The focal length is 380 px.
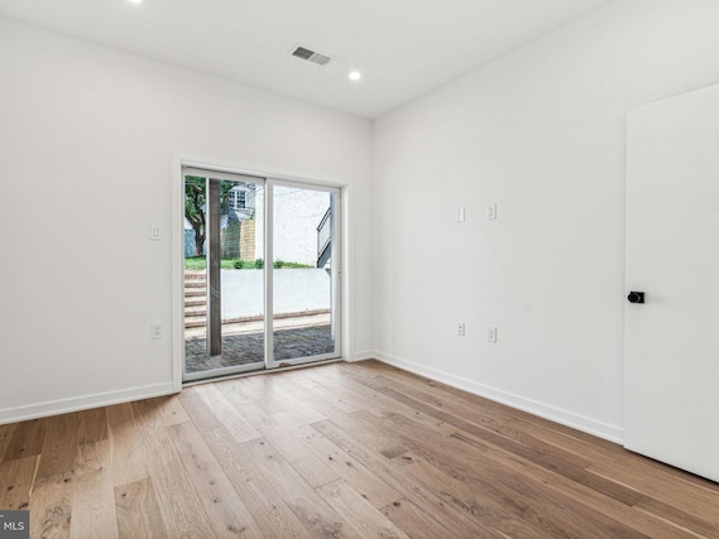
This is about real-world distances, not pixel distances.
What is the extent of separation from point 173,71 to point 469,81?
248 cm

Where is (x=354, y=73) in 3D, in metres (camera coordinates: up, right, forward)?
(1.70, -0.05, 3.30)

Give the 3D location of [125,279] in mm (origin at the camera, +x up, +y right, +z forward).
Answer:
(-78, -1813, 2892)

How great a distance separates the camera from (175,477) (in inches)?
74.3

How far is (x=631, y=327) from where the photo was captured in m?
2.28

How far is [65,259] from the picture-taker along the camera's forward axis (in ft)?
8.75

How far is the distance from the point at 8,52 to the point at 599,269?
415cm

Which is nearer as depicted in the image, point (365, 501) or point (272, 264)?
point (365, 501)

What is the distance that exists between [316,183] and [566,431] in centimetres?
305

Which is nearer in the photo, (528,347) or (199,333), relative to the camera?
(528,347)

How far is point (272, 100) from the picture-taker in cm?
363

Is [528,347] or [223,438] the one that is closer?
[223,438]

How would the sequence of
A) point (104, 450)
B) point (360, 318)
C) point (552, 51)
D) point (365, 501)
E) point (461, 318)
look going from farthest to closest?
point (360, 318)
point (461, 318)
point (552, 51)
point (104, 450)
point (365, 501)

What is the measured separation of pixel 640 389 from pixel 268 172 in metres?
3.25

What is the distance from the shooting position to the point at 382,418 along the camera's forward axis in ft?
8.71

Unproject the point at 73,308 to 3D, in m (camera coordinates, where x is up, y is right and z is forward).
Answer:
(-0.28, -2.08, 2.70)

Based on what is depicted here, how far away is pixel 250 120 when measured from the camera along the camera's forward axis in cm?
350

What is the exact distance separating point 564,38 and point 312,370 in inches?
133

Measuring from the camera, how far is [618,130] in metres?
2.38

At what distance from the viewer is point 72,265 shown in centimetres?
269

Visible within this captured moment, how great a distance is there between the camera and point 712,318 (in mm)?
1994

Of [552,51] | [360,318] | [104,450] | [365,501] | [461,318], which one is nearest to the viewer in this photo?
[365,501]

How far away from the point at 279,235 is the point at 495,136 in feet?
7.09
